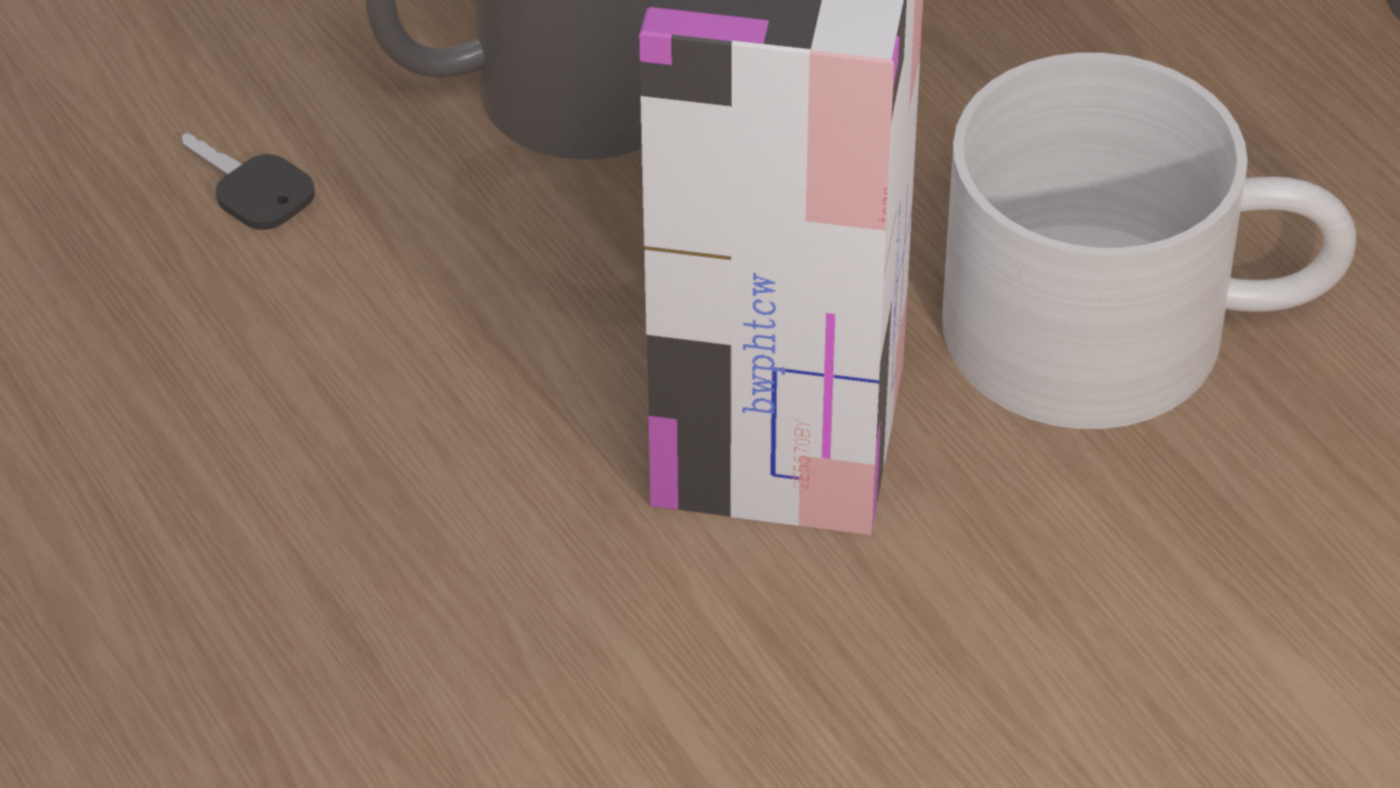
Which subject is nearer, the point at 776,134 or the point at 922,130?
the point at 776,134

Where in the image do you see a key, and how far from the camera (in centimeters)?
(256, 186), 116.2 centimeters

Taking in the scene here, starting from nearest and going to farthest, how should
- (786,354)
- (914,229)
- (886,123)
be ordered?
(886,123) → (786,354) → (914,229)

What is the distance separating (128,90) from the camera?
1199 millimetres

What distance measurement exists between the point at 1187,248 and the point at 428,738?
265mm

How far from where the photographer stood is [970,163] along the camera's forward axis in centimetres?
109.5

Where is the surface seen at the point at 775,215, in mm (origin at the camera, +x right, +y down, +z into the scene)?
(21, -49, 971)

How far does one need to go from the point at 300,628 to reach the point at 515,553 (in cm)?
6.9

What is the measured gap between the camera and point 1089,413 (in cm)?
108.8

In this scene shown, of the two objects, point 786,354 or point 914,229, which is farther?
point 914,229

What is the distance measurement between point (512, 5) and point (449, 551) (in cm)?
18.7

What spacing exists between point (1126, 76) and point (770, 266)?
0.170m

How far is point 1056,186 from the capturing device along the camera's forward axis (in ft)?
3.719

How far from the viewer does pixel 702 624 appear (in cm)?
104.2

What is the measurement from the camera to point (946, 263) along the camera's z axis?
110.4 cm

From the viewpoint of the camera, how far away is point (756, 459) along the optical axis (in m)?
1.047

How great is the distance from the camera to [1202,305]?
107.1 cm

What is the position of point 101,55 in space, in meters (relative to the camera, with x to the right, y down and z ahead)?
(-0.205, -0.116, 1.211)
